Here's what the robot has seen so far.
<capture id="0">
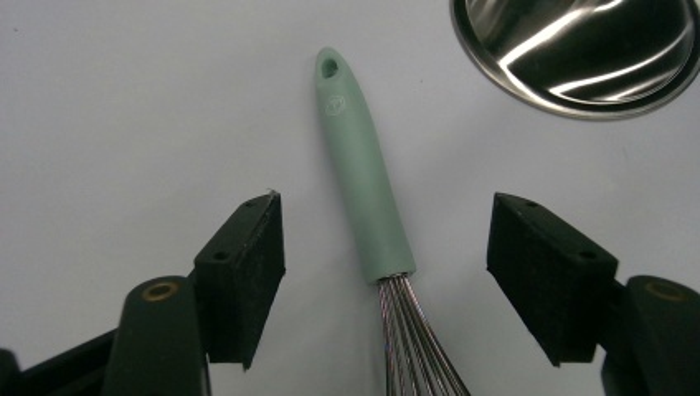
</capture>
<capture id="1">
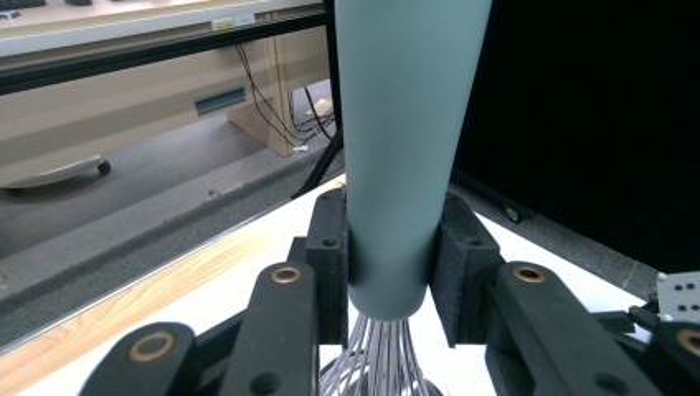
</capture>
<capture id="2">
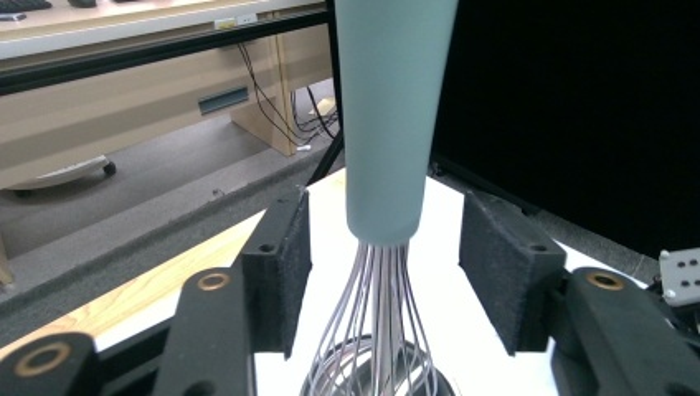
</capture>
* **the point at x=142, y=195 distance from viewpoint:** 1597 mm
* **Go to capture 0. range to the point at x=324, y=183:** 180 mm
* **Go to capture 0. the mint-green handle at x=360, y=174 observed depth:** 156 mm
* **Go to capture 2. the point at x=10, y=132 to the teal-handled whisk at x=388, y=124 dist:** 1426 mm
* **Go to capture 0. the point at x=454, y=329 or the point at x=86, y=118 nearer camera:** the point at x=454, y=329
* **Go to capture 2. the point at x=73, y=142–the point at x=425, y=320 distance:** 1313 mm
